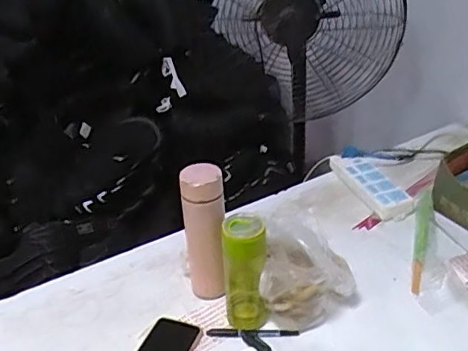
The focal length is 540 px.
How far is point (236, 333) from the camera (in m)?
0.843
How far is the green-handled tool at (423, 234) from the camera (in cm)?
105.3
